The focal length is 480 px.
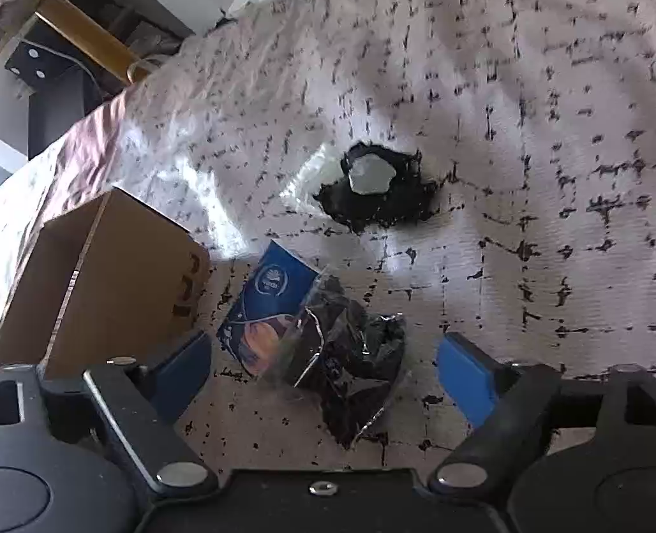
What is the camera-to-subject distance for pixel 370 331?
21.0 cm

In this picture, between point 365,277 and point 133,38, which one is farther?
point 133,38

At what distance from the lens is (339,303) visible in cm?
22.1

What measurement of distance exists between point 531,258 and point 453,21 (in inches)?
7.98

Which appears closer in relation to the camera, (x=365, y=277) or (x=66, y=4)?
(x=365, y=277)

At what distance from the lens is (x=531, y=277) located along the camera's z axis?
0.695ft

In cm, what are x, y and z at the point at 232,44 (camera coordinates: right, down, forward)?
(-11.6, -26.6, 52.3)

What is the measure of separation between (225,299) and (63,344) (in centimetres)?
12.2

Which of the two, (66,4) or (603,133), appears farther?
(66,4)

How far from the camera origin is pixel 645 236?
18.1 centimetres

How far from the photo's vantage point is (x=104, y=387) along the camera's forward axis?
80mm

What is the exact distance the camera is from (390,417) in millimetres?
217

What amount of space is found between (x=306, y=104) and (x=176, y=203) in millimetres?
160

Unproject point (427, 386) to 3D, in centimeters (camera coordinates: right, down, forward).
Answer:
(4.6, 5.6, 21.1)

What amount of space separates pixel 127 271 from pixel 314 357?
153 millimetres

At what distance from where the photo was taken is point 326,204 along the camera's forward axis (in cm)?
27.6

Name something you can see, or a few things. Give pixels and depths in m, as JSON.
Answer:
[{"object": "dark crinkled packet", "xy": [351, 357], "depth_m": 0.208}]

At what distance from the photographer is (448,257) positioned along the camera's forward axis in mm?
232
